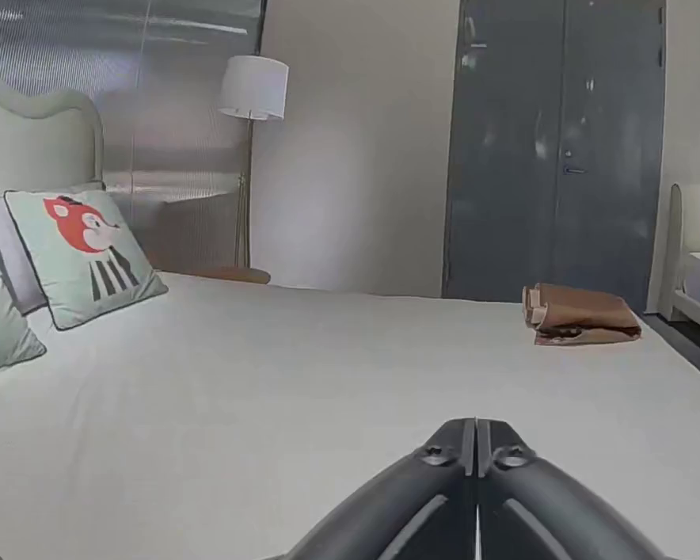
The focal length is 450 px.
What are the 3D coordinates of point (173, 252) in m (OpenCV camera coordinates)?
(-0.957, -0.126, 2.362)

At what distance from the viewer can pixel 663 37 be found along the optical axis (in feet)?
7.13

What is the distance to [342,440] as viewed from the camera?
2.139 ft

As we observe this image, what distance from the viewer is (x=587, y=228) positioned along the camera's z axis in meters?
2.63

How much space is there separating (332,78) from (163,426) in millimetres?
2641

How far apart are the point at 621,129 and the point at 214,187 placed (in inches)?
102.84

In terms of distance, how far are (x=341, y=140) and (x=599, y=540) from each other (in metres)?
2.98

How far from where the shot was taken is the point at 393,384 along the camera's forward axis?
82.4cm

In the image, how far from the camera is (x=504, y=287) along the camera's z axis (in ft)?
9.38

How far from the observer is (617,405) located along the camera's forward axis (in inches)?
26.27

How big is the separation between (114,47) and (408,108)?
1799 millimetres

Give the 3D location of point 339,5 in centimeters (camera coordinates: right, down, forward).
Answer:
(-17.4, -182.3, 270.1)

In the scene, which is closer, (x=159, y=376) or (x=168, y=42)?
(x=159, y=376)

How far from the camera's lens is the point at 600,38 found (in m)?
2.31

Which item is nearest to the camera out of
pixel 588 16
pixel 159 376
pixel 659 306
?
pixel 159 376

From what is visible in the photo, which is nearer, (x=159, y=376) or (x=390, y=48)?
(x=159, y=376)

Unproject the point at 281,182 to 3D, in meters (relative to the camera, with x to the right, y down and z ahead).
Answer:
(-0.482, -0.643, 3.039)

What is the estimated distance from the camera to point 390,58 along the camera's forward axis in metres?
2.69

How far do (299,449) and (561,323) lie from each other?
0.68m

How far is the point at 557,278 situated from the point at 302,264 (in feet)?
5.70

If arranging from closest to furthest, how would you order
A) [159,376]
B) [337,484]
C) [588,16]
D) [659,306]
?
[337,484] < [159,376] < [588,16] < [659,306]

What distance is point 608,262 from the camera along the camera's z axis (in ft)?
8.67

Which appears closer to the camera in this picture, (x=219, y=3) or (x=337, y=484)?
(x=337, y=484)
